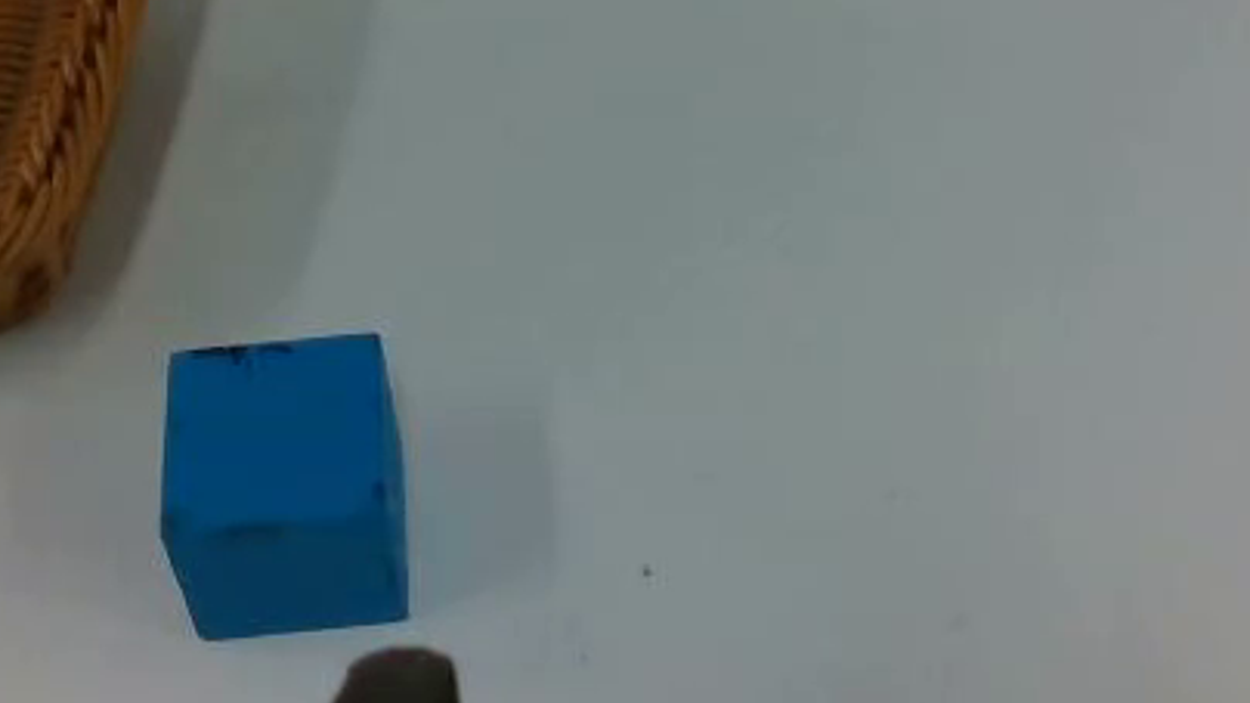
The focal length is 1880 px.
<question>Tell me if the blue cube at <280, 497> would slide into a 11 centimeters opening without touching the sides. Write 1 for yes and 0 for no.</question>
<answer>1</answer>
